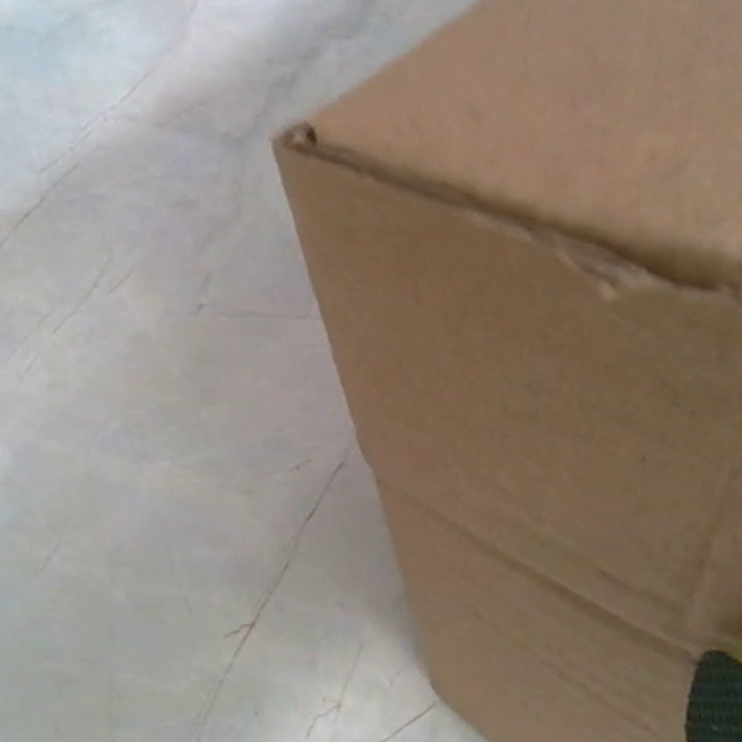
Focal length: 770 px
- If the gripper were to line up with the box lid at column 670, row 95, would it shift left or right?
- Right.
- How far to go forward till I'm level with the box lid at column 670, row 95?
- 12 mm.
